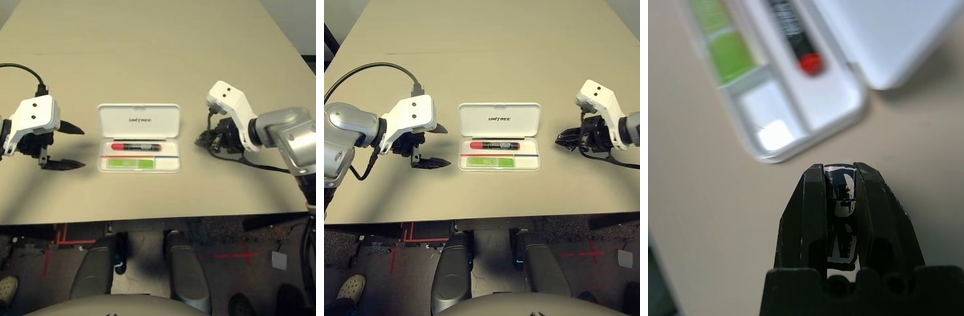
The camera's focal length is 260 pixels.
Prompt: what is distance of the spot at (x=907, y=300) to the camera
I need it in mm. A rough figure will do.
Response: 55 mm

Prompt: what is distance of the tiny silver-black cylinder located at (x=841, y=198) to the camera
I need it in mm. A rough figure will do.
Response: 109 mm

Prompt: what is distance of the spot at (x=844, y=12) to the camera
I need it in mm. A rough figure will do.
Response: 168 mm

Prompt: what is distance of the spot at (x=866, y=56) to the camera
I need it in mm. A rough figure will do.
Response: 163 mm

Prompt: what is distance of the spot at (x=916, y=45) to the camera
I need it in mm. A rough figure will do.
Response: 127 mm

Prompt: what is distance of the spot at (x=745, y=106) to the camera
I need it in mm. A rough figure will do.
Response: 190 mm

